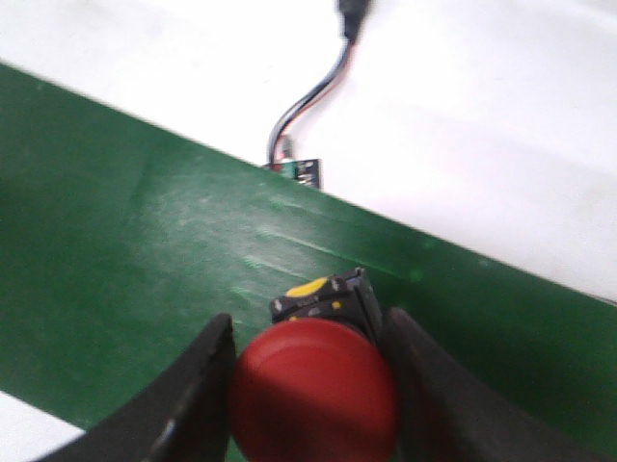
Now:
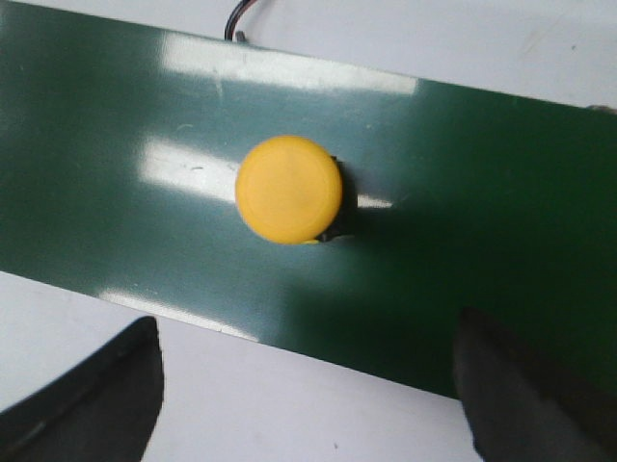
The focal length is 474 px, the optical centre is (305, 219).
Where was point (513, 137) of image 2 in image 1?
[570, 338]
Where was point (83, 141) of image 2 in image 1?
[101, 255]
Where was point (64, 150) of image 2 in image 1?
[78, 262]
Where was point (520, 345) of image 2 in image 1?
on the gripper
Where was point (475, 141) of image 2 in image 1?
[529, 335]
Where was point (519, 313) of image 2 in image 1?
out of view
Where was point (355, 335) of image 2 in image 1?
out of view
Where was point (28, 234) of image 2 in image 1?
[24, 346]
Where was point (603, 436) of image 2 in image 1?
on the gripper
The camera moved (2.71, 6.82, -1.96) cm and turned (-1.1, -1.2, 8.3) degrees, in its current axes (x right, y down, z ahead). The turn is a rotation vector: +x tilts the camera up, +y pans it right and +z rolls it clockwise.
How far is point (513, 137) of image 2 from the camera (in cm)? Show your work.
In image 1: (570, 338)
Lens distortion: small
With the camera's turn undone = (570, 338) rotated by (1.1, 1.2, -8.3) degrees = (596, 289)
Disparity in y = 289 - 137 = 152 px
Pixels from centre = 289 - 219 = 70 px
Depth = (focal length * move down - pixels from centre * move ahead) / disparity = (474 * 6.82 - 70 * (-1.96)) / 152 = (3232.68 - (-137.2)) / 152 = 3369.88 / 152 = 22.2 cm
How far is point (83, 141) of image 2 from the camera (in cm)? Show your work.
In image 1: (101, 255)
Lens distortion: small
With the camera's turn undone = (101, 255) rotated by (1.1, 1.2, -8.3) degrees = (120, 274)
Disparity in y = 274 - 141 = 133 px
Pixels from centre = 274 - 219 = 55 px
Depth = (focal length * move down - pixels from centre * move ahead) / disparity = (474 * 6.82 - 55 * (-1.96)) / 133 = (3232.68 - (-107.8)) / 133 = 3340.48 / 133 = 25.1 cm
